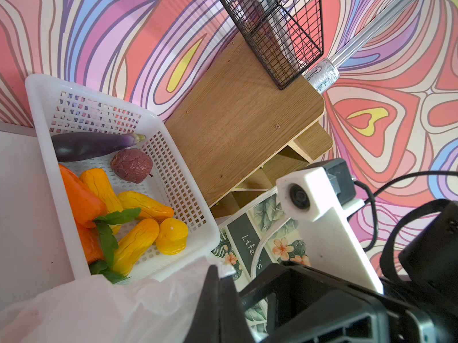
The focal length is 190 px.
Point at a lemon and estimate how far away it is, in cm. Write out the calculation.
Location: (171, 236)
Endpoints: (158, 233), (186, 241)
Apparent size = √((186 - 158)² + (241 - 233)²) = 29 px
Real size ≈ 5.6 cm
Depth = focal length · real size / apparent size = 190 · 5.6 / 29 = 36.7 cm
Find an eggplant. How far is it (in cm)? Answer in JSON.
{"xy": [90, 145], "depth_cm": 36.9}
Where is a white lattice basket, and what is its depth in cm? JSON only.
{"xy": [39, 119], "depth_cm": 26.0}
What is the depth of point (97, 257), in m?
0.270
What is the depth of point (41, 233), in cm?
27.5
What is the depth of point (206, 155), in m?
0.455
